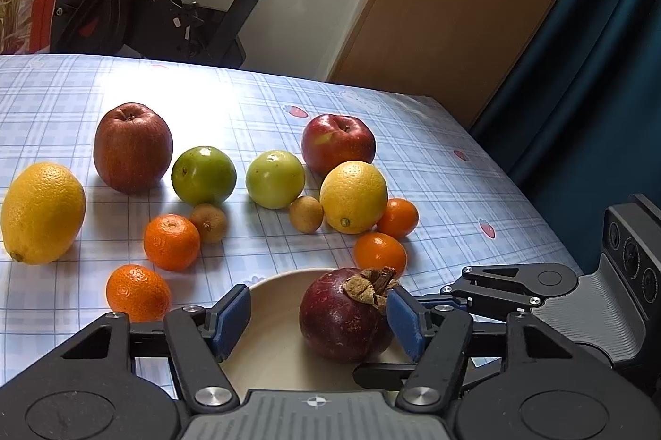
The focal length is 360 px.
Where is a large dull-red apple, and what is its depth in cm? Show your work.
Location: (333, 139)
Edge pixels: (302, 150), (371, 131)
Apparent size = √((371 - 302)² + (150 - 131)²) = 72 px
True size ≈ 6.6 cm
Distance = focal length · true size / apparent size = 360 · 6.6 / 72 = 33.0 cm
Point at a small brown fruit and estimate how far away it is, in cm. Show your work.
Location: (207, 217)
Edge pixels: (201, 204), (219, 241)
Apparent size = √((219 - 201)² + (241 - 204)²) = 41 px
True size ≈ 2.8 cm
Distance = focal length · true size / apparent size = 360 · 2.8 / 41 = 24.6 cm
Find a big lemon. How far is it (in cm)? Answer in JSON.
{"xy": [45, 202], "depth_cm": 15.3}
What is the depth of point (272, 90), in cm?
43.9
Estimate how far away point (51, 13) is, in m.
0.708
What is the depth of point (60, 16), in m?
0.783
